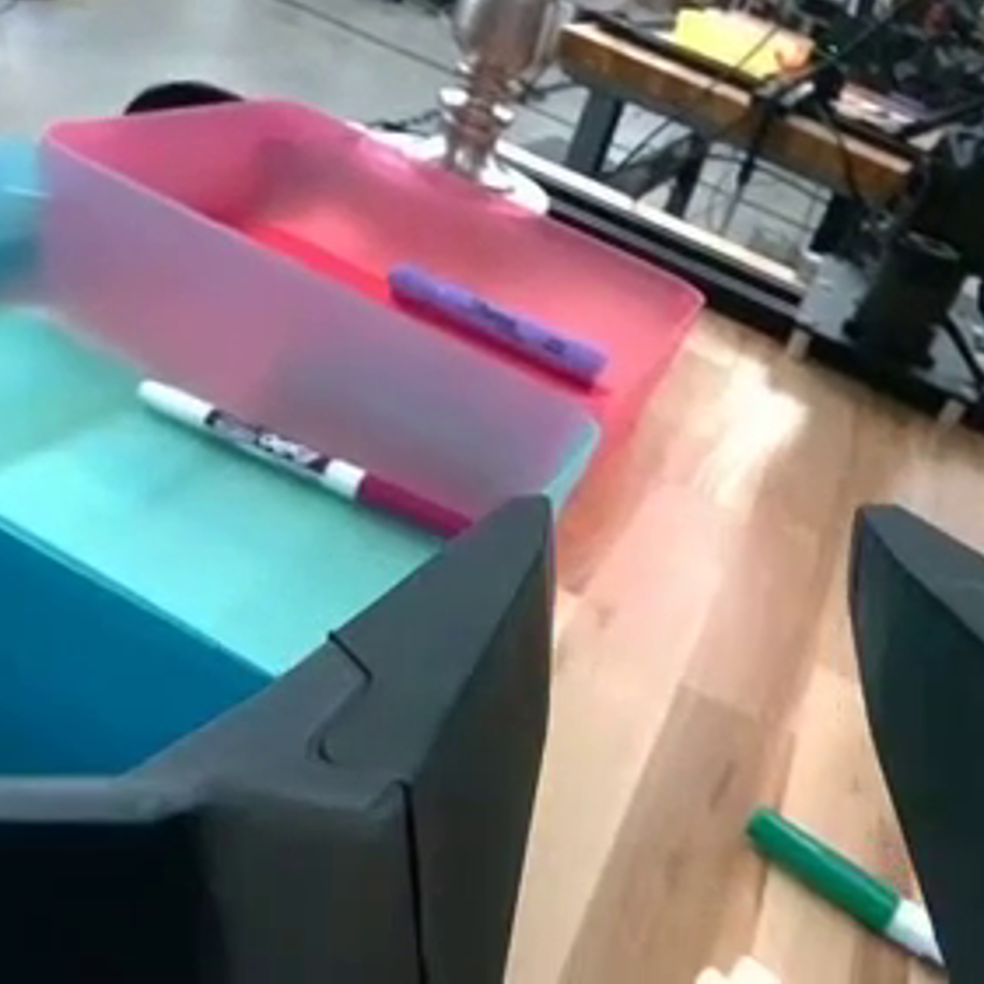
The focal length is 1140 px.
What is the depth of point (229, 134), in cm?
56.5
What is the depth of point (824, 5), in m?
2.336
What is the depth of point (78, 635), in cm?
23.5
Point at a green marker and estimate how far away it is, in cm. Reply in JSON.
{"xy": [789, 845], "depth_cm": 32.8}
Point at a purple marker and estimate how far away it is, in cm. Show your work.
Position in the image: (569, 348)
Endpoints: (391, 277), (602, 372)
Size in pixels = √((602 - 391)² + (372 - 277)²) = 231 px
Physical size ≈ 11.9 cm
Distance = focal length · physical size / size in pixels = 1140 · 11.9 / 231 = 58.7 cm
